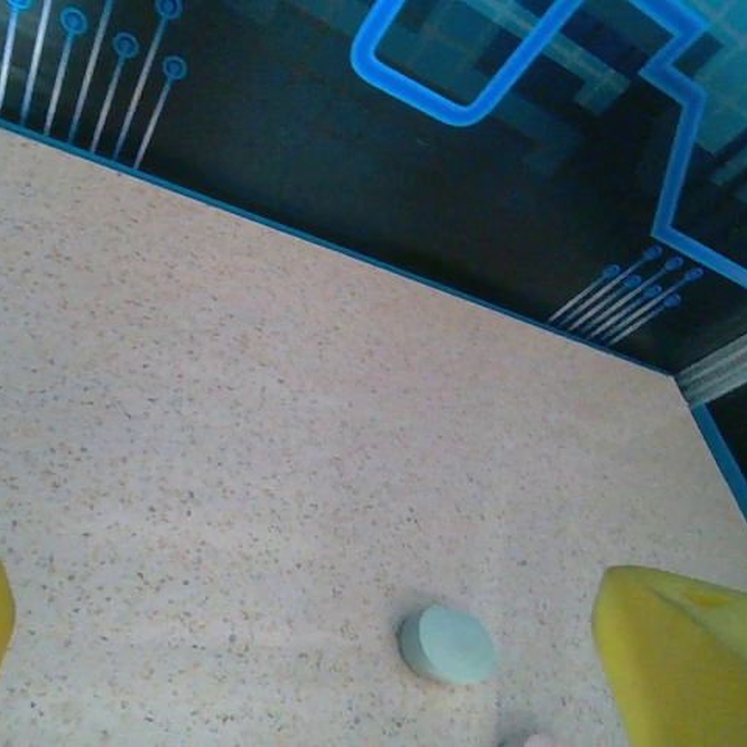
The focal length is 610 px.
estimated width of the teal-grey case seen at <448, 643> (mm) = 44
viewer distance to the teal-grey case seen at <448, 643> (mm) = 367
